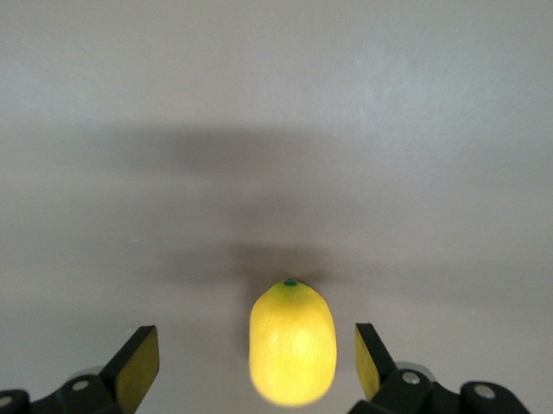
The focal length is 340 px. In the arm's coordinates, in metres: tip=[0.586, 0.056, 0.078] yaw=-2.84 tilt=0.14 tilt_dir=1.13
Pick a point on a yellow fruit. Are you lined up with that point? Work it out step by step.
Yellow fruit: at (292, 334)
Going straight down, the gripper lands at: (273, 263)
Offset right in the image ≈ 0.017 m
Offset up in the image ≈ -0.024 m
Image right, in the arm's axes = (cos(yaw), sin(yaw)) = (cos(-2.84), sin(-2.84)) = (-0.955, -0.297)
Image up, in the arm's axes = (-sin(yaw), cos(yaw)) = (0.297, -0.955)
Move = offset right × image right + offset up × image up = 0.017 × (-0.955, -0.297) + (-0.024) × (0.297, -0.955) = (-0.023, 0.018) m
Goal = tip + move = (0.586, 0.056) + (-0.023, 0.018) = (0.563, 0.074) m
Distance to move = √((-0.023)² + 0.018²) = 0.029 m
Lined up (within 0.02 m)? 0.029 ≥ 0.02, so no
